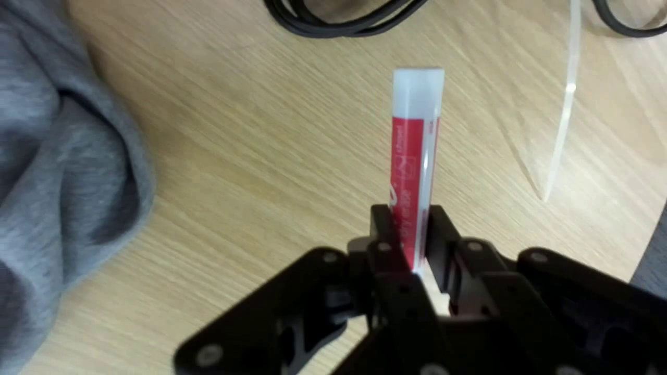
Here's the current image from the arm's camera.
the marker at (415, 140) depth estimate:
14.2 centimeters
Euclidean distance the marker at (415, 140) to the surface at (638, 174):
28.5 centimeters
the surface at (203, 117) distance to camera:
23.2 centimeters
